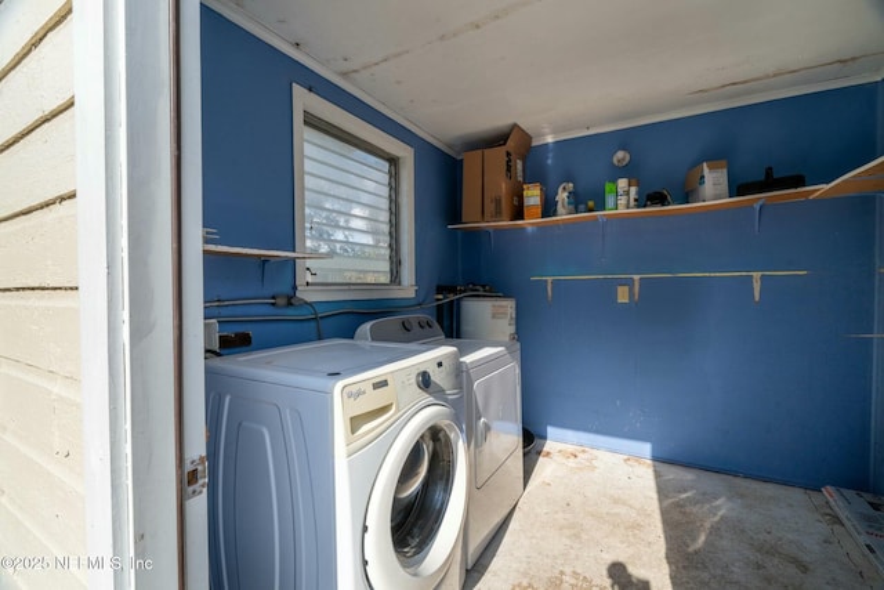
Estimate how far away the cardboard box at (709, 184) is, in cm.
226.6
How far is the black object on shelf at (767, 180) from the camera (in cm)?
216.8
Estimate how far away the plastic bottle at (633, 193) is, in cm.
252.7
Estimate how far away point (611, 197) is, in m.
2.588
